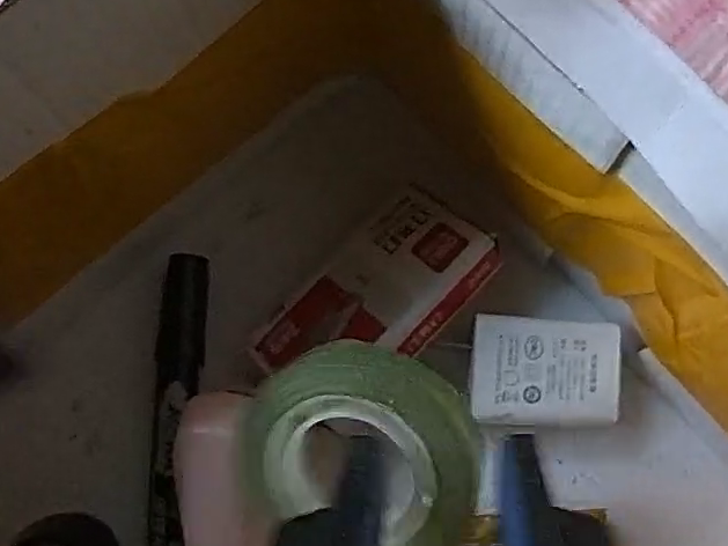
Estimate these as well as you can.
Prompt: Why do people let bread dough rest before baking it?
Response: Resting gives the yeast time to make gas, so the dough rises and the bread turns out lighter.

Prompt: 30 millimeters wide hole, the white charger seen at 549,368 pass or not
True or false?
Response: False.

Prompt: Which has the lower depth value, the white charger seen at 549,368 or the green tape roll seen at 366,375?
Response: The green tape roll.

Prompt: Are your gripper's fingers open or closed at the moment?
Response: They're open.

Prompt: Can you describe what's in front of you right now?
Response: I'm looking down at a few small items, including a roll of green tape, a red and white carton, a white block with printed markings and a black marker-like object. A pale pink object is partly hidden near the tape. The light is dim, and there's yellow-brown tape along the sides around them.

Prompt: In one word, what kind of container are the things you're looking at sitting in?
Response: Box

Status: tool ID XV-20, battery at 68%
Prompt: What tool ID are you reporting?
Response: My tool ID is XV-20.

